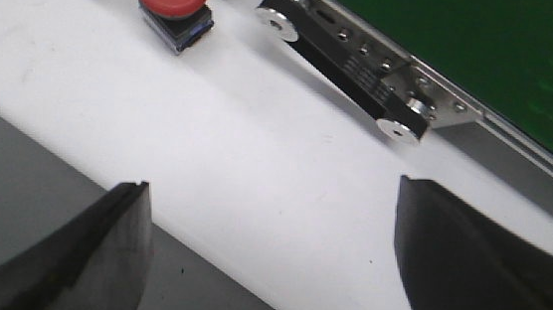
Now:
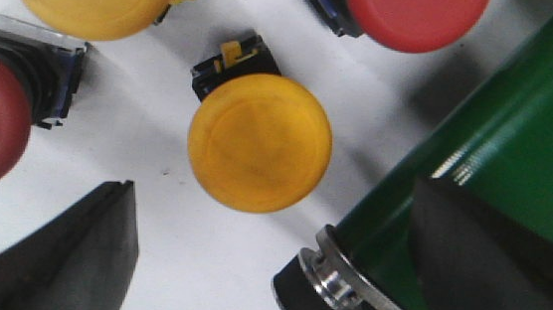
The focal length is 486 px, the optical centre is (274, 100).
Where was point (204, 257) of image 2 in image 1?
[217, 82]
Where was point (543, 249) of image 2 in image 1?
on the gripper
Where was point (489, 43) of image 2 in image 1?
out of view
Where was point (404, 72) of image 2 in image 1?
out of view
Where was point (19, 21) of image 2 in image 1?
out of view
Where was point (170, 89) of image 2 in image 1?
out of view
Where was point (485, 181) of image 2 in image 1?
out of view
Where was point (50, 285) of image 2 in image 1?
on the gripper
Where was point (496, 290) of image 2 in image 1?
on the gripper
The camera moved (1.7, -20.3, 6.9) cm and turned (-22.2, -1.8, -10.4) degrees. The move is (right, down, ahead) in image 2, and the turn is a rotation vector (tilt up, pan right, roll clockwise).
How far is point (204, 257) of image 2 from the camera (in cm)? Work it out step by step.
Match in image 1: (217, 82)
Lens distortion: small
Without the rotation = (217, 82) rotated by (22.2, 1.8, 10.4) degrees = (251, -128)
Shift in y = -128 − 257 = -385 px
Pixels from centre = -128 − 100 = -228 px
Depth = (focal length × move down − pixels from centre × move ahead) ÷ shift = (486 × (-20.3) − (-228) × 6.9) ÷ (-385) = (-9865.8 − (-1573.2)) ÷ (-385) = -8292.6 ÷ (-385) = 21.5 cm
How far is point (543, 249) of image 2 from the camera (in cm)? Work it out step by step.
Match in image 1: it moves with the camera, so can't triangulate
Depth ≈ 8.0 cm
